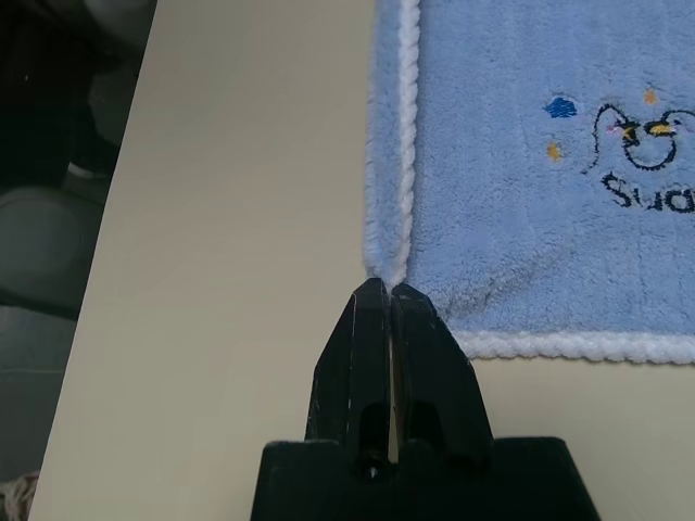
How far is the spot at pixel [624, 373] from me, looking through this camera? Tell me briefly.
Estimated at 0.130 m.
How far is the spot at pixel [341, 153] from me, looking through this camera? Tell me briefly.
Estimated at 0.162 m.
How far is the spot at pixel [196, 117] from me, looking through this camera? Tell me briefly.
Estimated at 0.166 m.
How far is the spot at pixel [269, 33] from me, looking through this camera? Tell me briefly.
Estimated at 0.176 m.
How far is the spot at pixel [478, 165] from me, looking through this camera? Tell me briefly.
Estimated at 0.147 m.
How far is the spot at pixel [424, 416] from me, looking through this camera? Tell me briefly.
Estimated at 0.078 m.
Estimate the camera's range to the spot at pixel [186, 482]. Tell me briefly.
Somewhere near 0.133 m.
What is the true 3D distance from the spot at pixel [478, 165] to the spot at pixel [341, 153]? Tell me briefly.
They're about 0.050 m apart.
